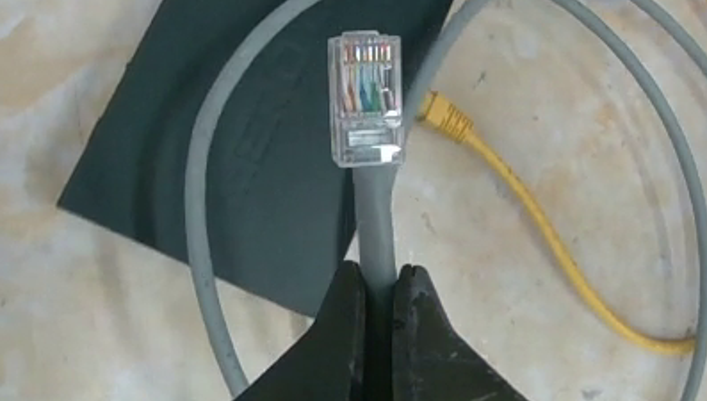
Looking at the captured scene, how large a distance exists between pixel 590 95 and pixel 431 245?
113 mm

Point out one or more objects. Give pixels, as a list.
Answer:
- grey cable (378, 220)

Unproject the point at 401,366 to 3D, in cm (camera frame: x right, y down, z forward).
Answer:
(0.6, 2.1, 9.6)

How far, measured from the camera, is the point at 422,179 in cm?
33.2

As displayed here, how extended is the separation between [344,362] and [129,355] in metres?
0.208

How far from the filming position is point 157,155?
0.267 meters

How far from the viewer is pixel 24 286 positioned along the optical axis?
0.893 feet

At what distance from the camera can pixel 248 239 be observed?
278 mm

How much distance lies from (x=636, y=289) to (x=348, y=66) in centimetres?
29.2

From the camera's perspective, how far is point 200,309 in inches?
11.59

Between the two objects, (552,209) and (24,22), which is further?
(552,209)

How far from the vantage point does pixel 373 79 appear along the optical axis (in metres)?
0.127

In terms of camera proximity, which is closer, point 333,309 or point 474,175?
point 333,309

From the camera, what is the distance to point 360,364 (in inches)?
3.74

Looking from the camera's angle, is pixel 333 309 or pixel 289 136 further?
pixel 289 136

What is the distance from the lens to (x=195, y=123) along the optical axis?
0.890 ft

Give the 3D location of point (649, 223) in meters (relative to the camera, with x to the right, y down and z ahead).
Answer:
(0.148, 0.012, 0.379)

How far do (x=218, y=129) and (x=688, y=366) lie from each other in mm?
269
